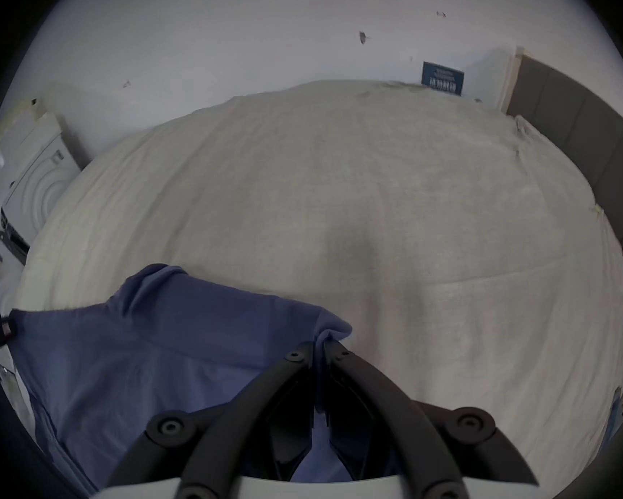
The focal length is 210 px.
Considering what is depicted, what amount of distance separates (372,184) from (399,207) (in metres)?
0.041

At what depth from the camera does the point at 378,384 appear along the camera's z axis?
0.202 feet

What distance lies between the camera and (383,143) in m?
0.263

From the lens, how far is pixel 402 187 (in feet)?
0.680

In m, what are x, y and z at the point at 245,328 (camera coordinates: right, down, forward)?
(-0.046, 0.055, 0.133)

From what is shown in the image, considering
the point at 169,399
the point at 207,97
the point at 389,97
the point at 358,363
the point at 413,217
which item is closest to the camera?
the point at 358,363

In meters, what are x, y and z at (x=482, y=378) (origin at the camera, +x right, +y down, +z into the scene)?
(0.131, 0.100, 0.100)

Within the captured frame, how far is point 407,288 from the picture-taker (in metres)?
0.148

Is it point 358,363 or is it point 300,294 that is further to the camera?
point 300,294

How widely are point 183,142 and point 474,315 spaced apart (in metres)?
0.581

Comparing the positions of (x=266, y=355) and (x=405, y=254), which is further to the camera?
(x=405, y=254)

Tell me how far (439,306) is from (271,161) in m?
0.256

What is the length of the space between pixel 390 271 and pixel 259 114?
0.440 metres

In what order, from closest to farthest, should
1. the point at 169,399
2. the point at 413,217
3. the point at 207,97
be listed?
the point at 169,399, the point at 413,217, the point at 207,97

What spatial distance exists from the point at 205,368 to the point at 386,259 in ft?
0.553

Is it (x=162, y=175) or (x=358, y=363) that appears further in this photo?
(x=162, y=175)

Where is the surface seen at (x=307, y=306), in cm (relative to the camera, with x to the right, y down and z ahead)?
(-0.3, 3.8, 13.5)

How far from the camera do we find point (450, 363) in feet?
0.371

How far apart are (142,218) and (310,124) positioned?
1.021 feet

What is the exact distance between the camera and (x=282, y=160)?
0.256 metres

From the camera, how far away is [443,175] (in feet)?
0.706

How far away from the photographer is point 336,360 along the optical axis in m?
0.080

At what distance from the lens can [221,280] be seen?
0.168 m
